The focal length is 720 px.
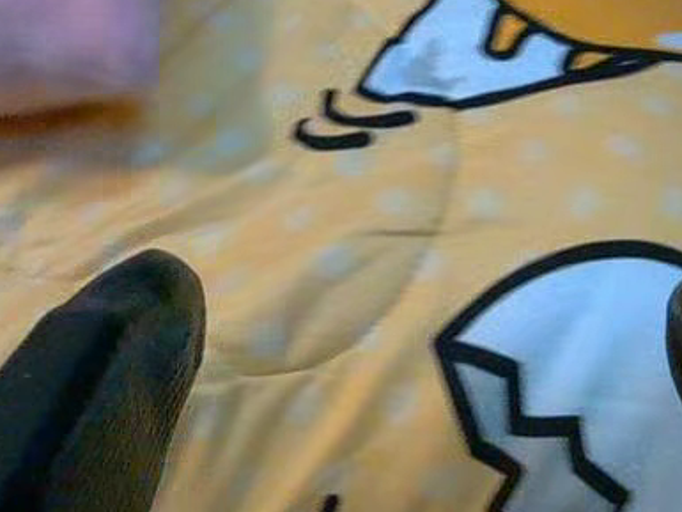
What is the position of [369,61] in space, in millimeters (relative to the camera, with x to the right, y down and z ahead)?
(11, -75, 275)

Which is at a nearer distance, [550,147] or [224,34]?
[550,147]

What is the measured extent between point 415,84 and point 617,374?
12.7cm

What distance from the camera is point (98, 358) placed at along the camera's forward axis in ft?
0.240

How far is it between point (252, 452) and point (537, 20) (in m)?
0.197

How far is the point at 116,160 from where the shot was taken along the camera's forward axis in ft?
0.831

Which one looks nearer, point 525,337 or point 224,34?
point 525,337

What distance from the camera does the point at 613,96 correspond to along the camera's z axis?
253mm

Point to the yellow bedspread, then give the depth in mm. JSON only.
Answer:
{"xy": [349, 163], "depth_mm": 243}

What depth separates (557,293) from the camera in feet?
0.693

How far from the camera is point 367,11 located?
0.969 ft

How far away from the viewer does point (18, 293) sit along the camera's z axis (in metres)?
0.230

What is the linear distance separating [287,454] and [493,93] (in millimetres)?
146

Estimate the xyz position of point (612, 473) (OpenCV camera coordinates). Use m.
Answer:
(0.078, 0.063, 0.203)

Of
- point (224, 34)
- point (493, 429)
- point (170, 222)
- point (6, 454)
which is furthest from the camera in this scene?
point (224, 34)

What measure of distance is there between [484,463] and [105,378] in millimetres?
154

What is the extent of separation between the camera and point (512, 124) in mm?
248

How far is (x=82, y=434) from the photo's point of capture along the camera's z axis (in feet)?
0.220
